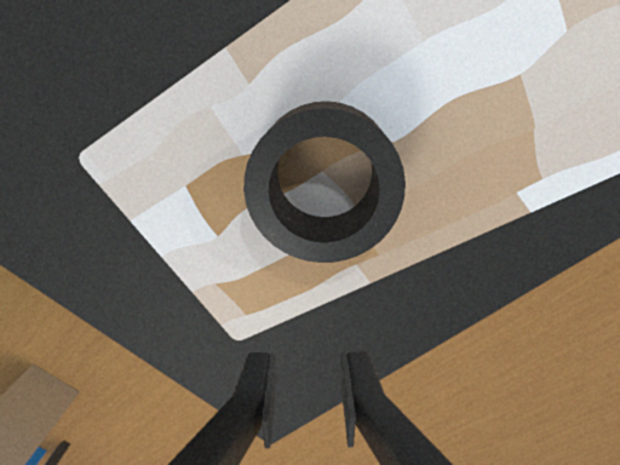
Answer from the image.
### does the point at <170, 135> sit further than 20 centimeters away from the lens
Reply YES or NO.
YES

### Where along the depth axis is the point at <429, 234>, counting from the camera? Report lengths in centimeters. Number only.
29.8

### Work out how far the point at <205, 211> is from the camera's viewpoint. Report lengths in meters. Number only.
0.299

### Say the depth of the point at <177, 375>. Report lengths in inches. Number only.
15.5

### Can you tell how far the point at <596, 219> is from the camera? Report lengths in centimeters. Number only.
28.7

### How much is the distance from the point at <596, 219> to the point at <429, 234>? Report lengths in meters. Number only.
0.136

